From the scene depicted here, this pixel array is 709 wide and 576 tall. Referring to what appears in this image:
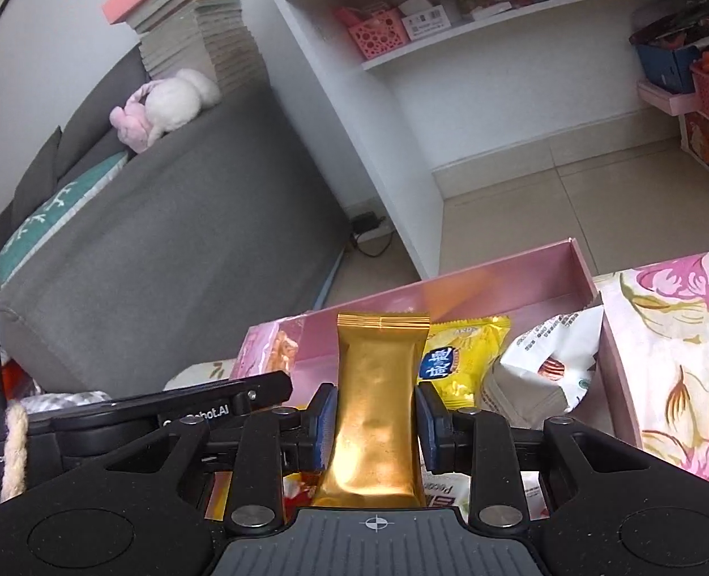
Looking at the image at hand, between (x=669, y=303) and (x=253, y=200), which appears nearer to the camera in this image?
(x=669, y=303)

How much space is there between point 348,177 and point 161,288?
65.9cm

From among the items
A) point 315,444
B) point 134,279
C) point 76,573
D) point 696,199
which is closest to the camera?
point 76,573

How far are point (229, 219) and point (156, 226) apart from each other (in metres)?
0.164

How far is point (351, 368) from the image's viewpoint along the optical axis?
0.140m

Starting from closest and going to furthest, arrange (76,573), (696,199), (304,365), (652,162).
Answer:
(76,573) < (304,365) < (696,199) < (652,162)

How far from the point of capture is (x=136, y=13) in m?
0.661

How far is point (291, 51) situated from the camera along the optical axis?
0.909 meters

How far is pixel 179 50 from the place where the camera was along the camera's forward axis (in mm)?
719

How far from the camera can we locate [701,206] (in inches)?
24.97

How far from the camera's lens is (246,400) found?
168mm

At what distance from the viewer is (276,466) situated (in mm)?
72

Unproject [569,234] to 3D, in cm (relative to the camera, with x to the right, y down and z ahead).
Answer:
(44.0, -11.2, 78.2)

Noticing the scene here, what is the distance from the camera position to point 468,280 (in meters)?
0.273

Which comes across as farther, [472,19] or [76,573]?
[472,19]

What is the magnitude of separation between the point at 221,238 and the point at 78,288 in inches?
11.26

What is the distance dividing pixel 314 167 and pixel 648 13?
0.932 m

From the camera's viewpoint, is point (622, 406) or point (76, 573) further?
point (622, 406)

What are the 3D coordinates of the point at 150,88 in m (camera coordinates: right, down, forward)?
(-0.426, -0.411, 0.732)

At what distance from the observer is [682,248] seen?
60.0cm

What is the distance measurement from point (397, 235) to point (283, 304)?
1.346ft

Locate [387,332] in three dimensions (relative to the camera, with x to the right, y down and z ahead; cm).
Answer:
(1.1, 1.6, 14.7)

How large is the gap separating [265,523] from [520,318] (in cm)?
24.5
